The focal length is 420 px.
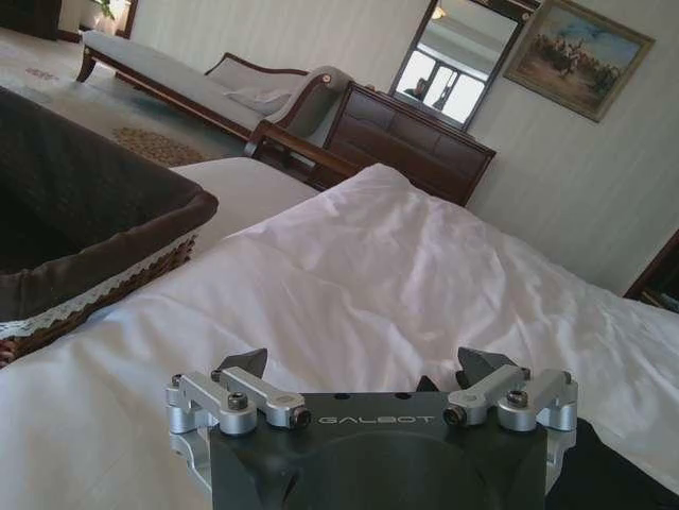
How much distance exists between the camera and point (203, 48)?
3.502 m

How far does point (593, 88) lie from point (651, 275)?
4.867 feet

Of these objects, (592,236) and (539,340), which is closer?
(539,340)

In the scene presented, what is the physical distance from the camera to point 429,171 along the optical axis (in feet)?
9.802

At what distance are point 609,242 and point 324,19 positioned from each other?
285.6 centimetres

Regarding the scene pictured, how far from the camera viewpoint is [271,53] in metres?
3.414

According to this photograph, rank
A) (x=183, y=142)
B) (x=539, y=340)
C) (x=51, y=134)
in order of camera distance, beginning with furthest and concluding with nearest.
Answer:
(x=183, y=142)
(x=539, y=340)
(x=51, y=134)

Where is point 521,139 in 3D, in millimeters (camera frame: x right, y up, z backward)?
(1386, 931, -3223)

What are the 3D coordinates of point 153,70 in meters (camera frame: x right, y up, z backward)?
(-1.318, 1.324, -2.902)

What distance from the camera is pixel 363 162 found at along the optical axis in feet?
10.023

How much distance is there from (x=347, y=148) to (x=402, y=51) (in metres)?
0.912

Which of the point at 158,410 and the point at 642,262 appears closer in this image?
the point at 158,410

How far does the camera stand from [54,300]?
1.006ft

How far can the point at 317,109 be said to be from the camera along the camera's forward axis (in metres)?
3.038

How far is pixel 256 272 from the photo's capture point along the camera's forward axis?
0.445 m

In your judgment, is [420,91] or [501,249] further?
[420,91]

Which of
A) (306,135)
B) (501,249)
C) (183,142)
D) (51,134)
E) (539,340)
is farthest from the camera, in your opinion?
(306,135)

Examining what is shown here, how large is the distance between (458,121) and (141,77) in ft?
7.718

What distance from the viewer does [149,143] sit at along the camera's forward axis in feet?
8.376

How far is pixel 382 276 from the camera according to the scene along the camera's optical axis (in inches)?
26.59

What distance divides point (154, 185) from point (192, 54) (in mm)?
3555

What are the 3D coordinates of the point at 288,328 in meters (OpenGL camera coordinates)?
(-0.051, -0.065, -0.400)

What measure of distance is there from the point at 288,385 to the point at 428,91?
3285mm
